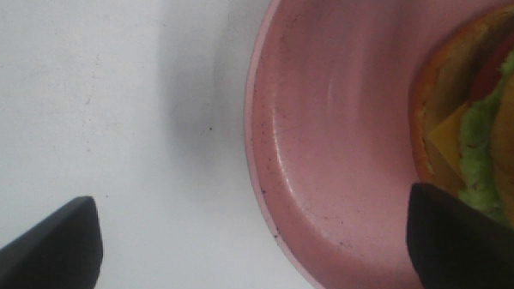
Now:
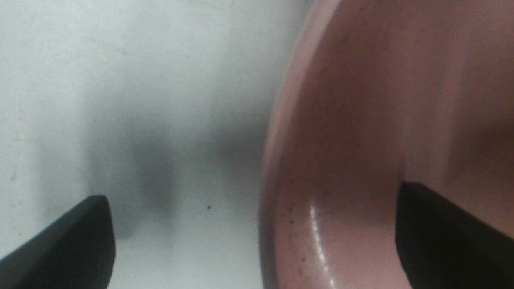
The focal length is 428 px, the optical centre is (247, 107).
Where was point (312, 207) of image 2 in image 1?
[277, 121]
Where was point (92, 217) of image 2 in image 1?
on the gripper
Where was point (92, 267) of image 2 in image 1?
on the gripper
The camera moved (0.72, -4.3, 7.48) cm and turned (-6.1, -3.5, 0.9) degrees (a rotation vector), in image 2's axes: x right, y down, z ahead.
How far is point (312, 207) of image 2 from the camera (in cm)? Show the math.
In image 1: (277, 121)
Lens distortion: small
Without the rotation = (277, 121) rotated by (6.1, 3.5, -0.9) degrees = (303, 75)
Parallax in y = 75 - 207 = -132 px
Pixels from centre = 75 - 107 = -32 px
Depth = (focal length * move down - pixels from centre * move ahead) / parallax = (428 * (-4.3) - (-32) * 7.48) / (-132) = (-1840.4 - (-239.36)) / (-132) = -1601.04 / (-132) = 12.1 cm
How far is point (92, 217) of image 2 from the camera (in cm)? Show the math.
In image 1: it moves with the camera, so can't triangulate
Depth ≈ 10.5 cm
